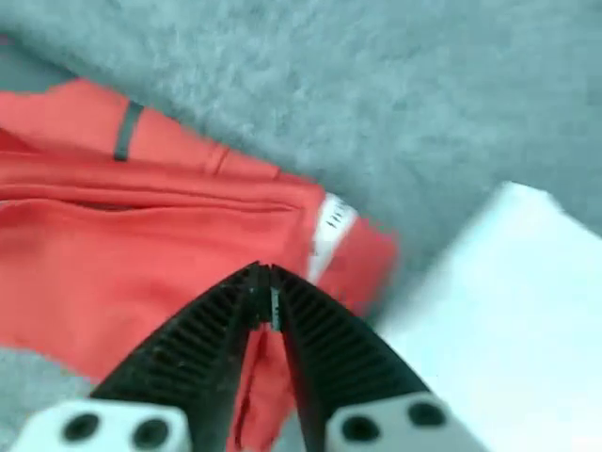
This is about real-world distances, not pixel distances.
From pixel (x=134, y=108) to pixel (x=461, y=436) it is 11.6 cm.
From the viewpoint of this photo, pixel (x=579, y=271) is 14.8 cm away.
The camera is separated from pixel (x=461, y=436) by 7.3 cm.
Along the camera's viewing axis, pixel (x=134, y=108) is 12.6 cm out.
